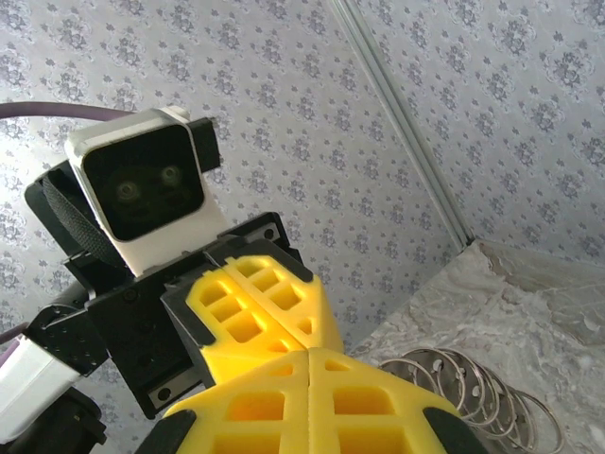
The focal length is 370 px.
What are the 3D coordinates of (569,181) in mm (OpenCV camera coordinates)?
(437, -76, 600)

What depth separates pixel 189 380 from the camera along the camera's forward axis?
0.580 ft

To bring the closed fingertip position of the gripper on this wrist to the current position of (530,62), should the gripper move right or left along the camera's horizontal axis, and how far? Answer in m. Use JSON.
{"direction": "right", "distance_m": 0.328}

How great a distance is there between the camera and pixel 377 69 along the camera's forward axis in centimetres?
79.6

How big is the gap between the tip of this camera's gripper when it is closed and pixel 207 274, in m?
0.071

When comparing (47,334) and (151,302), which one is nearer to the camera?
(151,302)

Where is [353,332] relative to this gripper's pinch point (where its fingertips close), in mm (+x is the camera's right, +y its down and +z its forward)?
(119, 221, 808)

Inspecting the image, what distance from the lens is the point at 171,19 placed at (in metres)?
0.667

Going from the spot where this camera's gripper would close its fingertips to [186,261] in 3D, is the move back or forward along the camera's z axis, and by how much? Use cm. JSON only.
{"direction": "forward", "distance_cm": 7.1}

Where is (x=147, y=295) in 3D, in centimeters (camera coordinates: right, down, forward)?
(-6.6, 2.9, 15.6)

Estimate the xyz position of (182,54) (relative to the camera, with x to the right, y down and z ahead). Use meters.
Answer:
(-0.225, -0.322, 0.682)

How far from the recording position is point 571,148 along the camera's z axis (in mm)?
560

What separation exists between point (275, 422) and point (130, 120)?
0.128 meters

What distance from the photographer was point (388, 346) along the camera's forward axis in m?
0.775

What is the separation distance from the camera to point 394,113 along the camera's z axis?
0.831m

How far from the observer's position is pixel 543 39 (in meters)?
0.495

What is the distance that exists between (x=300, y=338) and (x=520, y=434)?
54.2 cm

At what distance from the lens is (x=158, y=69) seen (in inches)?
26.48

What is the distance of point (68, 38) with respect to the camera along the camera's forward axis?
24.34 inches

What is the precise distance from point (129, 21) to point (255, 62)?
0.231 meters

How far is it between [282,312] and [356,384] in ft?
0.194

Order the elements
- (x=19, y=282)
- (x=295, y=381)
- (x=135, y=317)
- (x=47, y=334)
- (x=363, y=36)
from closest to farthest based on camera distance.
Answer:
1. (x=295, y=381)
2. (x=135, y=317)
3. (x=47, y=334)
4. (x=19, y=282)
5. (x=363, y=36)

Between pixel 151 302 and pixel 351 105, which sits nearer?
pixel 151 302

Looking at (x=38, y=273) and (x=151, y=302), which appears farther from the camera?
(x=38, y=273)

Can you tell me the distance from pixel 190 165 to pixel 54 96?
2.081ft

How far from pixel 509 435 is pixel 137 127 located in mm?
588

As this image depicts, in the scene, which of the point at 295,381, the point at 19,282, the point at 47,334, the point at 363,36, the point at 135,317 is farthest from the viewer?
the point at 363,36
